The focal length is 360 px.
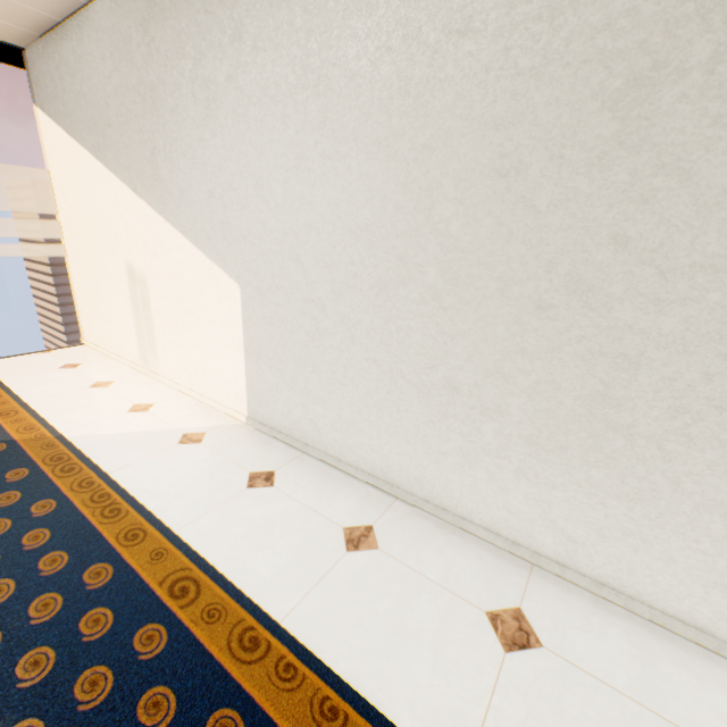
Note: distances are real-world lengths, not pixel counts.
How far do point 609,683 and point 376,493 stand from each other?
1.24 m

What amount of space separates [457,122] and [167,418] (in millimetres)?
2790

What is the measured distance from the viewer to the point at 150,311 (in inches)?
133

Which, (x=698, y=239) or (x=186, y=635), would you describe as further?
(x=186, y=635)

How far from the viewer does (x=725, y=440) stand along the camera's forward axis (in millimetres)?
1248

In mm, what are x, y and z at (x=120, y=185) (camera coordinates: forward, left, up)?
(3141, 2095, 1536)

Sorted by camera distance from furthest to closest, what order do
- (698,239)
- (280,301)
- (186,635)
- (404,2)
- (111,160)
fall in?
(111,160) > (280,301) > (404,2) > (186,635) > (698,239)

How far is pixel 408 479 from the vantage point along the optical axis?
6.87 ft

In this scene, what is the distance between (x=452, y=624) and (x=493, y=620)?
0.57 ft

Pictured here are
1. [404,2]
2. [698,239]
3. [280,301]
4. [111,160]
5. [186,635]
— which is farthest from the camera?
[111,160]

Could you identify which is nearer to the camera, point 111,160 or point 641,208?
point 641,208

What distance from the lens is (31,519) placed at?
6.03ft

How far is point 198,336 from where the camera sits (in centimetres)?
301

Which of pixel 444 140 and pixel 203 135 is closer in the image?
pixel 444 140

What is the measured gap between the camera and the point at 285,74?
6.27ft

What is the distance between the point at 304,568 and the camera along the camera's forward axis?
1.66 metres

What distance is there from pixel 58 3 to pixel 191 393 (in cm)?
316

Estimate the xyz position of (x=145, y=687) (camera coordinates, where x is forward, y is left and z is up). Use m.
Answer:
(1.20, 0.72, -1.07)

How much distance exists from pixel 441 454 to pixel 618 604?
96cm

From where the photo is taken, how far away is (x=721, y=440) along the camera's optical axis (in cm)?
125

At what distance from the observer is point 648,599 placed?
4.96 ft

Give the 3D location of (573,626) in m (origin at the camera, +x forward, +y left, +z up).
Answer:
(1.47, -0.85, -1.07)

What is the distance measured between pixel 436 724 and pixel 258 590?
0.81 meters
